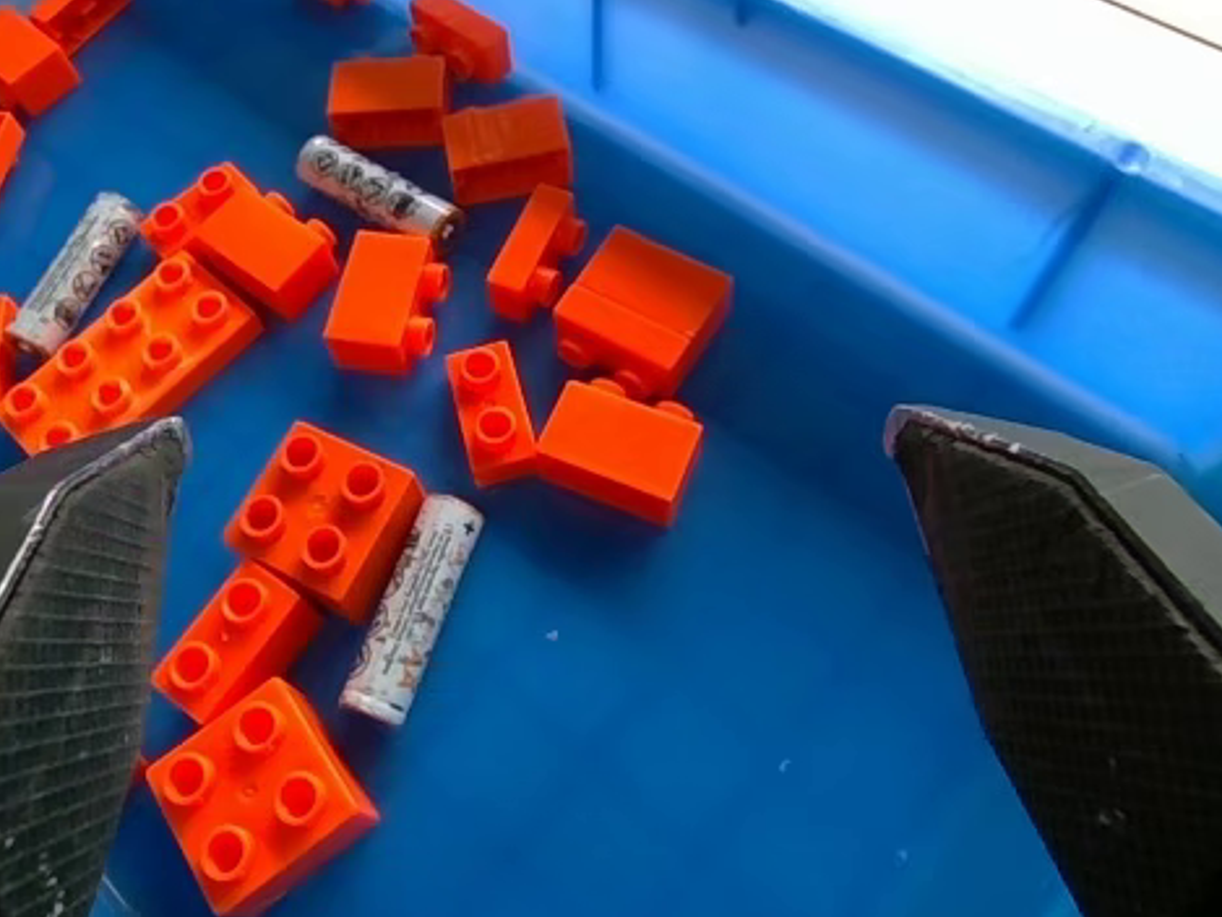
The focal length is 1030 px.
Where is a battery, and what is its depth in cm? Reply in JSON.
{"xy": [384, 681], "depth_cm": 19.5}
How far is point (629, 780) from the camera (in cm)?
18.6
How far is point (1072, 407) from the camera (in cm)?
21.0
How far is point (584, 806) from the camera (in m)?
0.185
